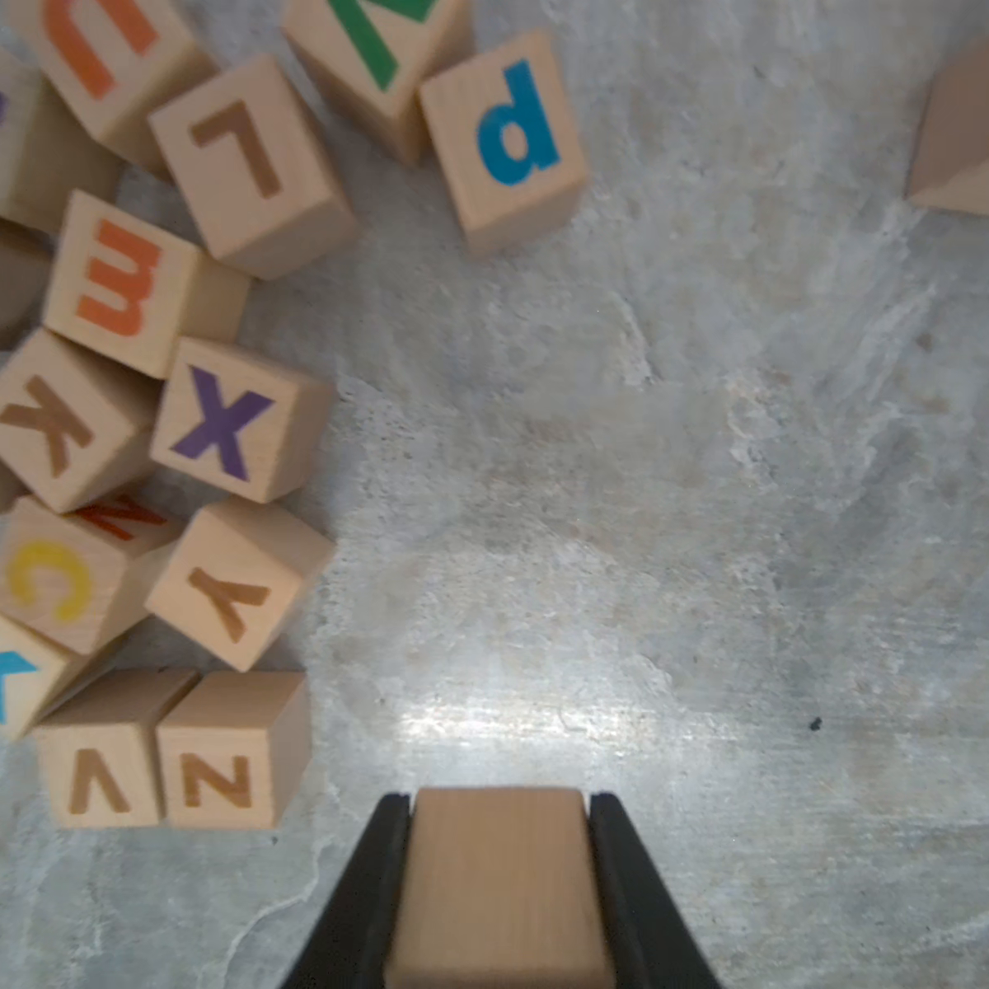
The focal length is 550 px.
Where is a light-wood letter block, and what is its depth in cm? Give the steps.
Position in the image: (239, 132)
Endpoints: (188, 204), (320, 142)
Size in pixels = √((320 − 188)² + (204 − 142)²) = 146 px
True size ≈ 3.2 cm
Distance from the camera = focal length × true size / size in pixels = 550 × 3.2 / 146 = 12.1 cm
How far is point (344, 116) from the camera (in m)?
0.141
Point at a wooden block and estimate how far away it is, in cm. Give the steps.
Position in the image: (497, 108)
Endpoints: (441, 165), (575, 120)
Size in pixels = √((575 − 441)² + (165 − 120)²) = 141 px
True size ≈ 3.0 cm
Distance from the camera = focal length × true size / size in pixels = 550 × 3.0 / 141 = 11.7 cm
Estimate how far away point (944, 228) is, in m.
0.147
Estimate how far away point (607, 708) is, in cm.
17.5
